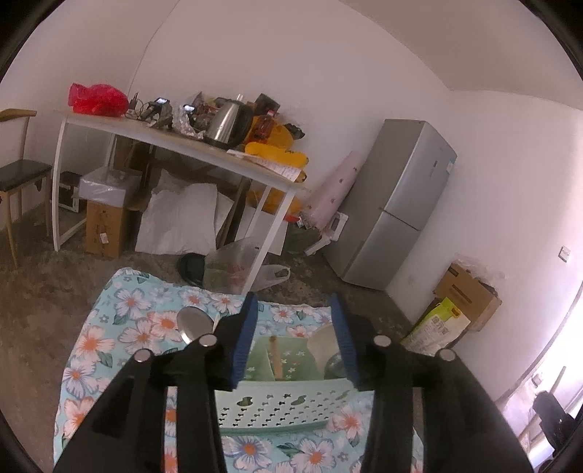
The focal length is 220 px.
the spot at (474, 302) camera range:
1.1 m.
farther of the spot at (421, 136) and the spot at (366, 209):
The spot at (366, 209).
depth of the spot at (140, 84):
1.3 m.
